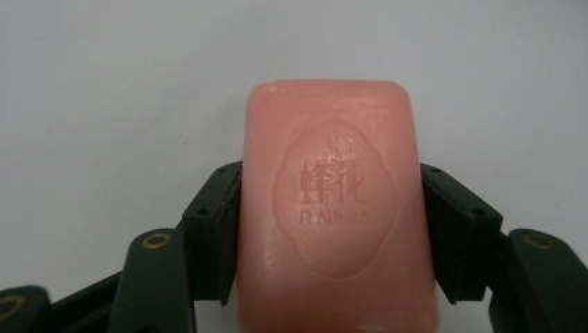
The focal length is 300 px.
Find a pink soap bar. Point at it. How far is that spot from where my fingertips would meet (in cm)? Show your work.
Where the fingertips would meet: pixel (319, 186), depth ≈ 11.4 cm
Pink soap bar: pixel (336, 267), depth ≈ 6.9 cm
Ahead = object depth − fingertip depth = 6.9 − 11.4 = -4.5 cm
Right of the fingertips ≈ 0.0 cm
Down from the fingertips ≈ 1.5 cm
Straight-line distance = √(ahead² + right² + down²) = √((-4.5)² + 0.0² + 1.5²) = 4.7 cm
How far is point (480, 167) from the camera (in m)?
0.113
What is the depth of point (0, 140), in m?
0.118
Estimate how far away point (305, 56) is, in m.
0.129
